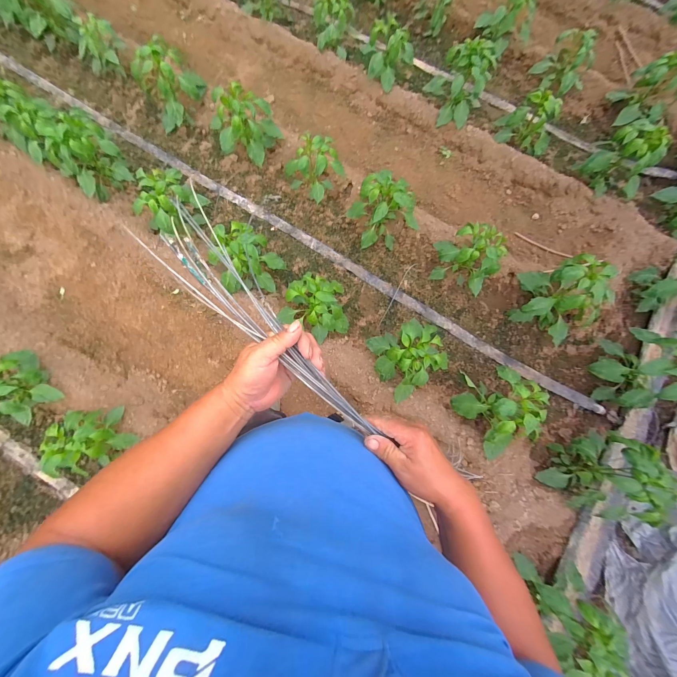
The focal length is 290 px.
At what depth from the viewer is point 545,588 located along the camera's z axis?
111.4cm

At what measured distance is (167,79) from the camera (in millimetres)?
1449

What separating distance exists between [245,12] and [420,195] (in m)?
1.522

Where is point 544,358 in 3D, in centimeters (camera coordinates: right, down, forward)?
(106.0, 10.4, 148.0)

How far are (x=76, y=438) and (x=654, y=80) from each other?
3037 mm

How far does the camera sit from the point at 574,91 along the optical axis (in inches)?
62.65

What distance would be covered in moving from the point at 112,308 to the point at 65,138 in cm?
74.8

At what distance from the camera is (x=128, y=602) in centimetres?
16.9

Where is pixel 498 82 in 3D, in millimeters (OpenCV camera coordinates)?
(964, -1548, 1734)

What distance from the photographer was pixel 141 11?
1787mm

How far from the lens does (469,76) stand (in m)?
1.444

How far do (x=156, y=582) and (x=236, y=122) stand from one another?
67.73 inches

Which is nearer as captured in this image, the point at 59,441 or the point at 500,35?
the point at 59,441

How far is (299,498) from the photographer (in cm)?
28.7

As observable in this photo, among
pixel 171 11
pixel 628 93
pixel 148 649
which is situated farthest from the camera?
pixel 171 11

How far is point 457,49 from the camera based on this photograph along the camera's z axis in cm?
136.5

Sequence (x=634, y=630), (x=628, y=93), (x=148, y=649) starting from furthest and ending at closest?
(x=628, y=93), (x=634, y=630), (x=148, y=649)

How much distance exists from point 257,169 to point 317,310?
3.321 feet

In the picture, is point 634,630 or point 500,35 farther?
point 500,35

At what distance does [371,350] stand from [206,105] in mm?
1654

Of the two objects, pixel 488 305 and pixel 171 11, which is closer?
pixel 488 305

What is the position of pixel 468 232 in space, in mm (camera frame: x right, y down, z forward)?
(579, -471, 1279)

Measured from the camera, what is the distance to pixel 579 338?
1459 mm
